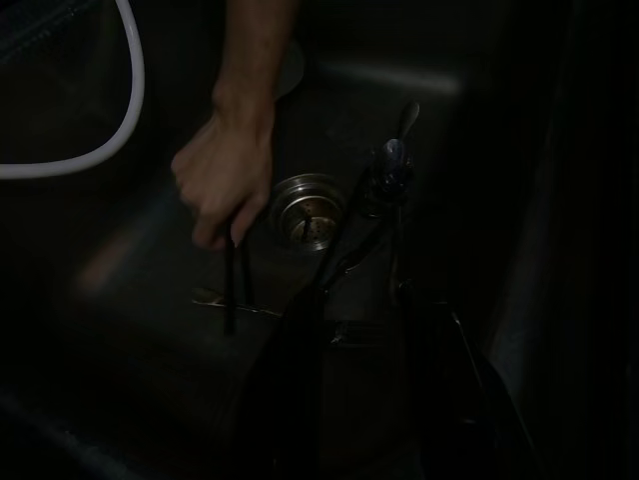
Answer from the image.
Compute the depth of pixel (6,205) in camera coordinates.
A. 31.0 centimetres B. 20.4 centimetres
A
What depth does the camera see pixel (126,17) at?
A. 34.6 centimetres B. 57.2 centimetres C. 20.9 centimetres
A
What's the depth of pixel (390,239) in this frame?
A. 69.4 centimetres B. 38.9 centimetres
B
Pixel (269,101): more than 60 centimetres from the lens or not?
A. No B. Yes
A
